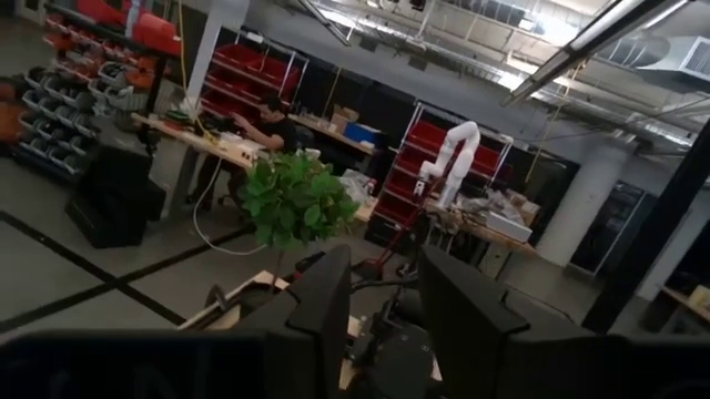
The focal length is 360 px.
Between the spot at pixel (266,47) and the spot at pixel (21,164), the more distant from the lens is the spot at pixel (266,47).
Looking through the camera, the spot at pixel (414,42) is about 4.38 meters away.
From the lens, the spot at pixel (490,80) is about 4.52 meters away.
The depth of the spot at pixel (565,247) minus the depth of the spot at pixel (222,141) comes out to 2.42 meters.
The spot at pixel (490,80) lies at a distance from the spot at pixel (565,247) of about 2.56 meters.
